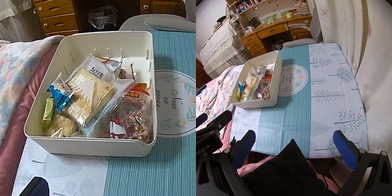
Euclidean point (0, 64)–the snacks at (92, 95) (centimeters):
74.4
straight-line distance the cream bin at (95, 143) to the table at (162, 194) (centimeters):
15.3
the snacks at (92, 95) distance from lens (centimeters):
37.6
the table at (162, 194) camera range (centimeters):
30.9
point (16, 17) z distance from camera (centimeters):
141.6
